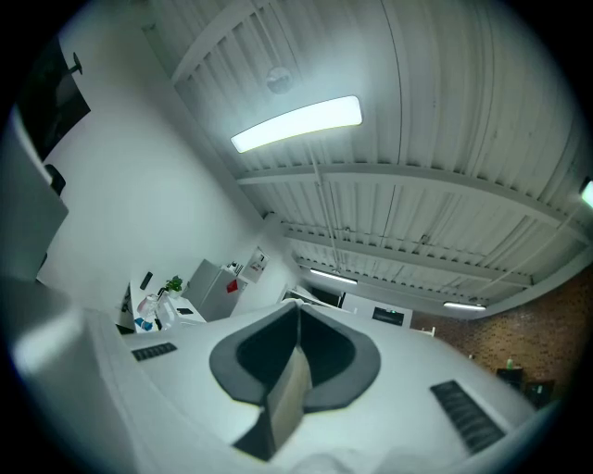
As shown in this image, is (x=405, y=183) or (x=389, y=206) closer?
(x=405, y=183)

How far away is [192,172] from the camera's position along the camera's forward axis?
56.79 inches

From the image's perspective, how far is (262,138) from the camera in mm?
965

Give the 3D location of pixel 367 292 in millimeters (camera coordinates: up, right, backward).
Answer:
(-1583, 1908, -3526)

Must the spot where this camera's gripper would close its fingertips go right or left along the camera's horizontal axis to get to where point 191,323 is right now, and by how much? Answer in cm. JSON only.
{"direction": "left", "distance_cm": 87.0}

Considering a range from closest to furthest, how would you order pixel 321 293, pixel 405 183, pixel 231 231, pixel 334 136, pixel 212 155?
pixel 405 183 → pixel 334 136 → pixel 212 155 → pixel 231 231 → pixel 321 293

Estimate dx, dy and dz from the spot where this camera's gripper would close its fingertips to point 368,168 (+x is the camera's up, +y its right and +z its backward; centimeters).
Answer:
(66.7, 64.2, -103.0)

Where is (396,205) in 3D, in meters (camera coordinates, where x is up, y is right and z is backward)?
(0.347, 1.132, -1.424)

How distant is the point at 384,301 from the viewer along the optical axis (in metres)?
3.235

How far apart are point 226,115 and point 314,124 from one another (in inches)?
53.24

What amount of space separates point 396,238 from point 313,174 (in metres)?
1.542

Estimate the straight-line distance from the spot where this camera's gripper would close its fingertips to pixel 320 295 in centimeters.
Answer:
549.9

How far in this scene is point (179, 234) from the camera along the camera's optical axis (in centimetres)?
144.1

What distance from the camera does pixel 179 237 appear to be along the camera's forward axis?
1445mm

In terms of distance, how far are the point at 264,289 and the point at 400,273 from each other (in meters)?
2.930

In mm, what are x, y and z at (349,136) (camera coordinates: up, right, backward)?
(899, 458, -1069)

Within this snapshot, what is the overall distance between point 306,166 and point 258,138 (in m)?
0.666

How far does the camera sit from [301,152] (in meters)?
1.415

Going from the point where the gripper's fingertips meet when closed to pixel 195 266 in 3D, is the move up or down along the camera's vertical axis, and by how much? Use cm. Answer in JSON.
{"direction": "down", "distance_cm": 37.7}

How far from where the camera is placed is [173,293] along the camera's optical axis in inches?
39.88

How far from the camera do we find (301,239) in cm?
285.4

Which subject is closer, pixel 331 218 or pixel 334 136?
pixel 334 136

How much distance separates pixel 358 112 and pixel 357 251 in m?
2.087

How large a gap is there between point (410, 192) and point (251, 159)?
2.029 meters

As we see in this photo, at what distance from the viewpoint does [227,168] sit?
185.7cm

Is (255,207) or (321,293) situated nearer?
(255,207)

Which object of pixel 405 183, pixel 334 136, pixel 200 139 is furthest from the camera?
pixel 200 139
